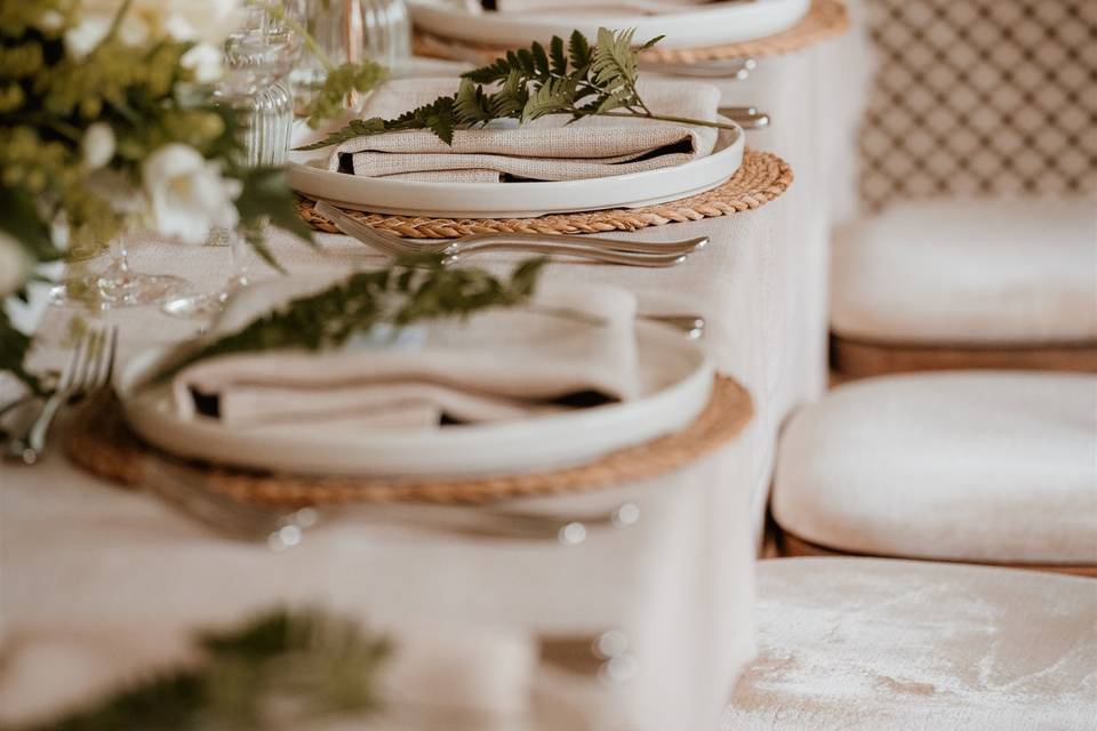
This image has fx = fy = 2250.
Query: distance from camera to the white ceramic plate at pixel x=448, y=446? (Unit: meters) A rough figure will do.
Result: 0.98
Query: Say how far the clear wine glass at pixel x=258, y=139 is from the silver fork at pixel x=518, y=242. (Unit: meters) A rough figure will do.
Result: 0.20
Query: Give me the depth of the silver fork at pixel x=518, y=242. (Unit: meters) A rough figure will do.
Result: 1.29
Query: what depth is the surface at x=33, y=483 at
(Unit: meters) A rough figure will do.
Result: 1.02
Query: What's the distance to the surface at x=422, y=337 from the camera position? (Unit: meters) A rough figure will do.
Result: 1.05
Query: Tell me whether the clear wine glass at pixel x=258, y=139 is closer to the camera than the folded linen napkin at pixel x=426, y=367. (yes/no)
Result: no
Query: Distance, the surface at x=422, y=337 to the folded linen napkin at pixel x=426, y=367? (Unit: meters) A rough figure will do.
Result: 0.04
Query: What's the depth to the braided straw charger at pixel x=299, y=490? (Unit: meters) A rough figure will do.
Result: 0.99
